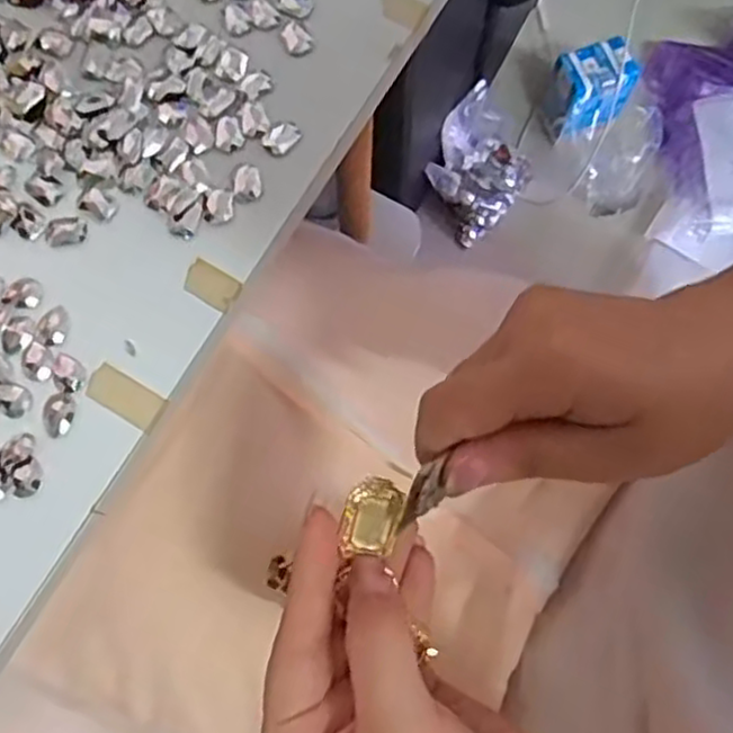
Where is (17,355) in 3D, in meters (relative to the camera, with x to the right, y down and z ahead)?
(-0.145, -0.005, 0.317)

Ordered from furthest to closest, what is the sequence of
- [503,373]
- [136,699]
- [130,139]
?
[136,699]
[130,139]
[503,373]

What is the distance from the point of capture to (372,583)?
0.764 ft

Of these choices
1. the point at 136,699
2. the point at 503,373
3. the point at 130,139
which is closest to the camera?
the point at 503,373

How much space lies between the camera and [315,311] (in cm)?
39.2

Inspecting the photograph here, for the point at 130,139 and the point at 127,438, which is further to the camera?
the point at 130,139

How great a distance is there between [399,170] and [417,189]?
4.1cm

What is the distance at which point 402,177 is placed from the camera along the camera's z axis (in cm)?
79.8

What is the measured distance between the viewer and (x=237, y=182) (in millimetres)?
338

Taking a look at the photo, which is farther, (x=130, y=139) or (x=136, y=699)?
(x=136, y=699)

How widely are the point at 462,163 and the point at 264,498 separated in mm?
573

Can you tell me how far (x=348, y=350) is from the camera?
0.392 m

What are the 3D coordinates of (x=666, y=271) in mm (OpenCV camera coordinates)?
(337, -107, 868)

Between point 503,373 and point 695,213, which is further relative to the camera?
point 695,213

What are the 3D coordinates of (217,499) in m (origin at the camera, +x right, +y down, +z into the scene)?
(-0.072, 0.064, 0.371)

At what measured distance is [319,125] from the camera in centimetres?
34.7

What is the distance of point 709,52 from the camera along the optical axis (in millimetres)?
924

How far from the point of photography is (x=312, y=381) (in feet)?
1.265

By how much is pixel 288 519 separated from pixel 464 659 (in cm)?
10.8

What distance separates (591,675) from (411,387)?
158 millimetres

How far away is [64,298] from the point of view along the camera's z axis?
1.062 ft

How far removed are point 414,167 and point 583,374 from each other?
0.611m

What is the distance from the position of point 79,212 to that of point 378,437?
179 millimetres
